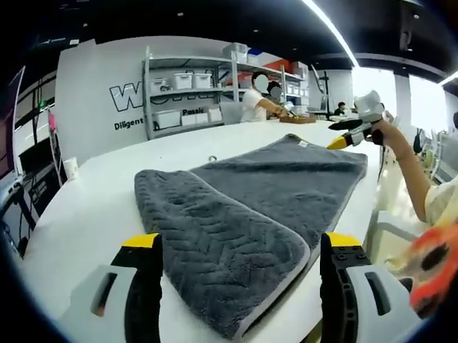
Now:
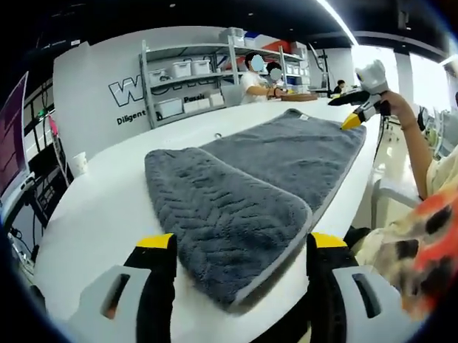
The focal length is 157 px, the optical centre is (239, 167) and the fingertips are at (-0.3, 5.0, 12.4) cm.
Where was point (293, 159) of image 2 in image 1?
[291, 192]
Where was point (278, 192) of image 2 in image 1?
[276, 227]
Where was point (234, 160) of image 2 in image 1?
[230, 189]
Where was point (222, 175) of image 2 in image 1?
[218, 205]
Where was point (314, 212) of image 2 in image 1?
[311, 250]
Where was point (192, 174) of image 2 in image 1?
[186, 202]
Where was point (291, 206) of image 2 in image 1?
[289, 243]
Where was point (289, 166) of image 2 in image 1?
[287, 199]
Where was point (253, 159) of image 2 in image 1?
[250, 189]
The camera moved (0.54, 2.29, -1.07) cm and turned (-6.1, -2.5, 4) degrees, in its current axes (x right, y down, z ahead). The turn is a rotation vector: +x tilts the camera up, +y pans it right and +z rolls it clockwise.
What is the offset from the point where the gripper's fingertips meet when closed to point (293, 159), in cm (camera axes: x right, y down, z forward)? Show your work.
In image 1: (291, 192)
Lens distortion: too large to triangulate
Estimated depth: about 25.9 cm
Right of the camera: about 9.3 cm
Down from the camera: about -1.3 cm
Offset = (right, down, depth) - fingertips = (9.3, -1.3, 25.9) - (-0.3, 5.0, 12.4) = (9.6, -6.3, 13.5) cm
Between the fingers? no
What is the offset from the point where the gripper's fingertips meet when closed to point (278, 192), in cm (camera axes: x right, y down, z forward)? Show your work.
In image 1: (276, 227)
Lens distortion: too large to triangulate
Estimated depth: about 18.7 cm
Right of the camera: about 4.8 cm
Down from the camera: about 3.1 cm
Offset = (right, down, depth) - fingertips = (4.8, 3.1, 18.7) - (-0.3, 5.0, 12.4) = (5.1, -1.9, 6.3) cm
Between the fingers? no
